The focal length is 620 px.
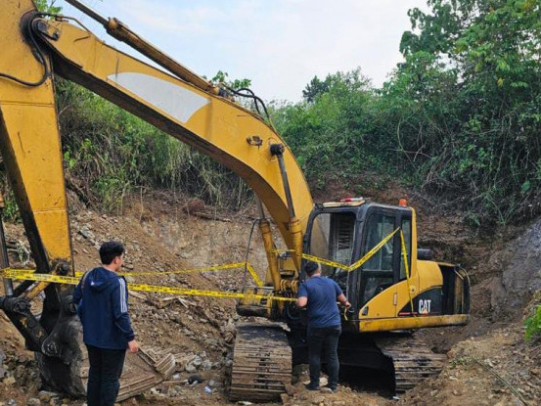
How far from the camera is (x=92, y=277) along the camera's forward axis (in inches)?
183

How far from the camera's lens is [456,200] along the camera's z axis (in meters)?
12.5

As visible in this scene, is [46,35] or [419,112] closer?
[46,35]

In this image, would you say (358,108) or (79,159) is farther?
(358,108)

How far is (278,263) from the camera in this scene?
7.24 meters

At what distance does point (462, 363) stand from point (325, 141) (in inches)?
343

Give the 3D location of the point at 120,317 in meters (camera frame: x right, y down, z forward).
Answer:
(-1.10, 0.84, 4.54)

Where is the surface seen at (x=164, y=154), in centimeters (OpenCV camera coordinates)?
(-205, -95, 1203)

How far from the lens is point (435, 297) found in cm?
791

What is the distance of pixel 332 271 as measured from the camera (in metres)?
7.01

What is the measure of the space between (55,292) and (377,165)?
9.83 metres

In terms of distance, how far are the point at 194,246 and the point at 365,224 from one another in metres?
5.50

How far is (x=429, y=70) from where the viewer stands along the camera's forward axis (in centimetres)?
1361

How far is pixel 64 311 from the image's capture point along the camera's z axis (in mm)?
5074

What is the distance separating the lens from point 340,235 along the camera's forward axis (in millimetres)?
7270

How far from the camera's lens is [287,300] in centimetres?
698

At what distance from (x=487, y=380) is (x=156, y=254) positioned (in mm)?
6030

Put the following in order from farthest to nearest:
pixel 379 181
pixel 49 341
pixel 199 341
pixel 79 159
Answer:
1. pixel 379 181
2. pixel 79 159
3. pixel 199 341
4. pixel 49 341

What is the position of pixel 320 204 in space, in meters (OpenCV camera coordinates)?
(0.58, 0.02, 7.29)

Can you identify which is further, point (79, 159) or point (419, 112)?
point (419, 112)

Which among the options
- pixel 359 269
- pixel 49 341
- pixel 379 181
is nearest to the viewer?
pixel 49 341

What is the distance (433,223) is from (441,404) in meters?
7.26

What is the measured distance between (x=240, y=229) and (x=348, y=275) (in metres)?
5.80
